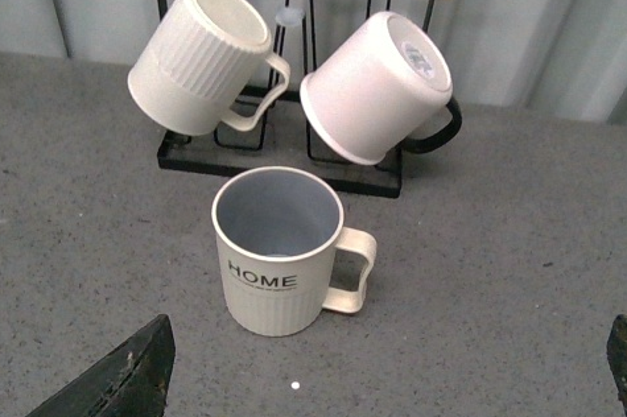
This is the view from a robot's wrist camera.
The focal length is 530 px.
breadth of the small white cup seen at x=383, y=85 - 116 millimeters
